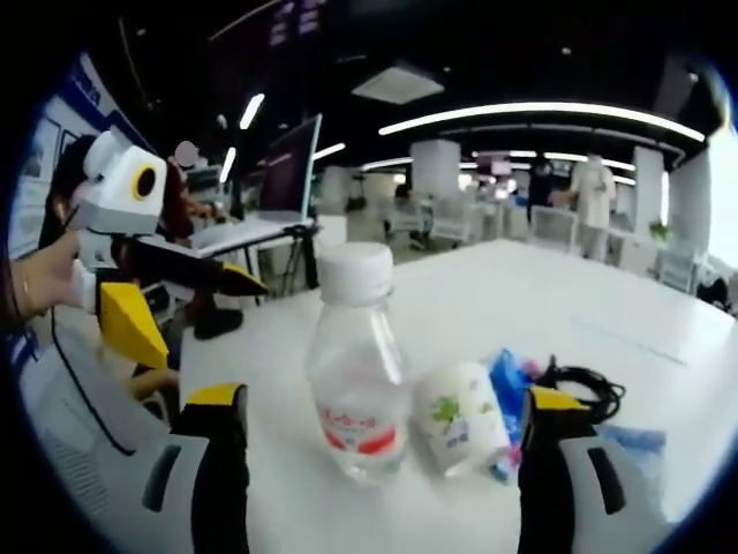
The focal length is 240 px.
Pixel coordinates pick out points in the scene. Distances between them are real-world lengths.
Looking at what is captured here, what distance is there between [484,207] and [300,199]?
133.55 inches

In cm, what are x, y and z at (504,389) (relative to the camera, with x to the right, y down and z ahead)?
(12.6, 11.0, 21.0)

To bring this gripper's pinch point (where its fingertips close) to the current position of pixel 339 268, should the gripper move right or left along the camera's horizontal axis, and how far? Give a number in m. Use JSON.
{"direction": "left", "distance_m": 0.027}

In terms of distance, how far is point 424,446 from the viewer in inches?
6.98

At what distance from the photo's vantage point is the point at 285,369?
27.9 centimetres

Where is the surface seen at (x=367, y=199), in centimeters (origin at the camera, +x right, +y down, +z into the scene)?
(-30.9, -186.7, 529.4)

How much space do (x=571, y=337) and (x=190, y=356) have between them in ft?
1.974

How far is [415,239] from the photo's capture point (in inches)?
140.21

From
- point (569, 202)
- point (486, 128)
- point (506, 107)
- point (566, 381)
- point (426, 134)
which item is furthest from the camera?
point (426, 134)

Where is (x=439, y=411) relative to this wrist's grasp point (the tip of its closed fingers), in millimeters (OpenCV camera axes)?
(32, 40, 32)

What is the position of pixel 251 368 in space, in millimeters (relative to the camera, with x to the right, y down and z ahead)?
(-169, 114, 275)

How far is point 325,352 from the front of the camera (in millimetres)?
108

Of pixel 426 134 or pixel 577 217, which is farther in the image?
pixel 426 134

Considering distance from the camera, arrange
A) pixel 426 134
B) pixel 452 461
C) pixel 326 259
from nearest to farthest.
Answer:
pixel 326 259 → pixel 452 461 → pixel 426 134

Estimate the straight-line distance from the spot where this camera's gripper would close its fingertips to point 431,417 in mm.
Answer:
63

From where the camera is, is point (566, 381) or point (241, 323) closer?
point (566, 381)

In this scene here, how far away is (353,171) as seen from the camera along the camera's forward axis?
519.2 centimetres

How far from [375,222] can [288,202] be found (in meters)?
4.857

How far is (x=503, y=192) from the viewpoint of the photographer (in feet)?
9.943

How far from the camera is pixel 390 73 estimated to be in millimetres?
2081

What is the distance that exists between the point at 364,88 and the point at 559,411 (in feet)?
11.636

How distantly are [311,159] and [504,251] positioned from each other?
72.3 centimetres

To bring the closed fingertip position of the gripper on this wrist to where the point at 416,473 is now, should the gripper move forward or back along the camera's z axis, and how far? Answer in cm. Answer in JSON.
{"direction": "forward", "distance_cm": 2.3}

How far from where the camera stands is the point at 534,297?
1.472 feet

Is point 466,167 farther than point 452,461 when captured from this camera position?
Yes

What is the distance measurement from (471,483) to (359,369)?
0.486ft

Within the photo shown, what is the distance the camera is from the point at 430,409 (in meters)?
0.165
